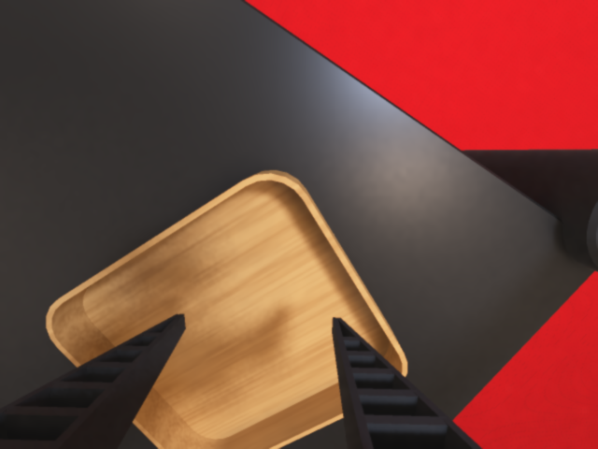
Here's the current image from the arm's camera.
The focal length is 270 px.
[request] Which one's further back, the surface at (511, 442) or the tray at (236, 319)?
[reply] surface at (511, 442)
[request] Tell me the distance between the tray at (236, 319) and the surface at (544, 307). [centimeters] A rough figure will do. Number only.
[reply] 24
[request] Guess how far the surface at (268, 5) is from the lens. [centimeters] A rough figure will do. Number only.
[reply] 88
